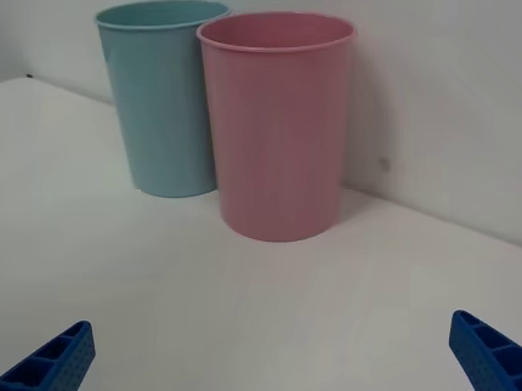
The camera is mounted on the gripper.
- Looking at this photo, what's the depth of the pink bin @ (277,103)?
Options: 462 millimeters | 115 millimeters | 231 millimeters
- 462 millimeters
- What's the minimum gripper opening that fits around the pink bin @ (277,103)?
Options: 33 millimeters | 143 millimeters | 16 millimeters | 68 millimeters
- 143 millimeters
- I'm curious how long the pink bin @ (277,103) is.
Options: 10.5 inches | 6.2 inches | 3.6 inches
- 10.5 inches
